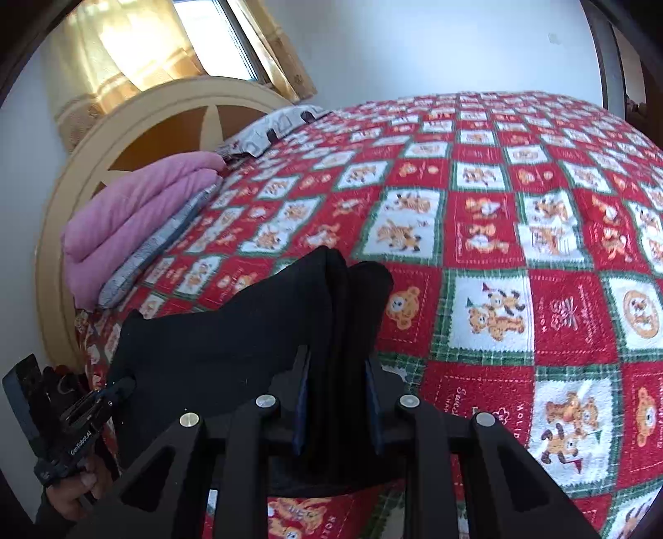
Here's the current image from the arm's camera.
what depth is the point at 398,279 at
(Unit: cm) It's 22.1 cm away.
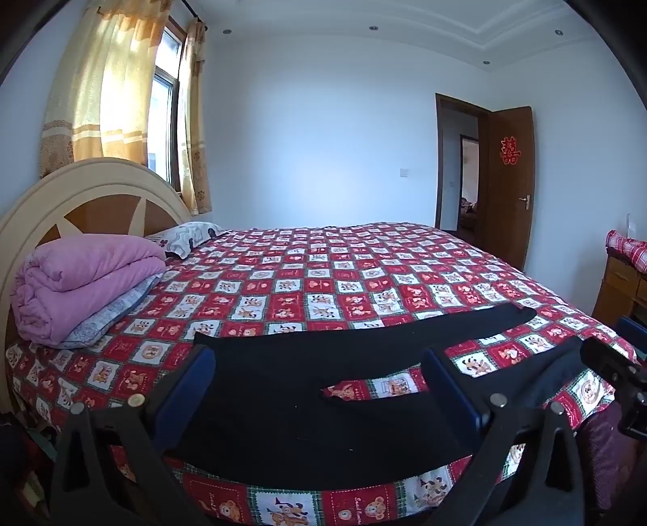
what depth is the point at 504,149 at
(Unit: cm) It's 179.5 cm away.
